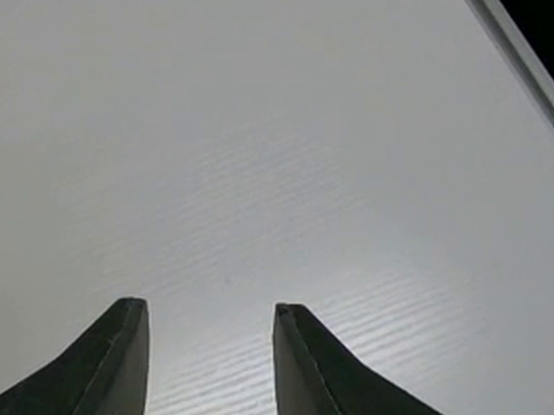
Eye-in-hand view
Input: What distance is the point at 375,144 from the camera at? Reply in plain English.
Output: 0.424 m from the camera.
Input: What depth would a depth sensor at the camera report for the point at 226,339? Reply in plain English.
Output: The camera is 0.373 m from the point at 226,339.
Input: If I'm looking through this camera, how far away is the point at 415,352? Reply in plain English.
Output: Around 0.381 m.
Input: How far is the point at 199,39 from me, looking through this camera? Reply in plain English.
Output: Its depth is about 0.439 m.
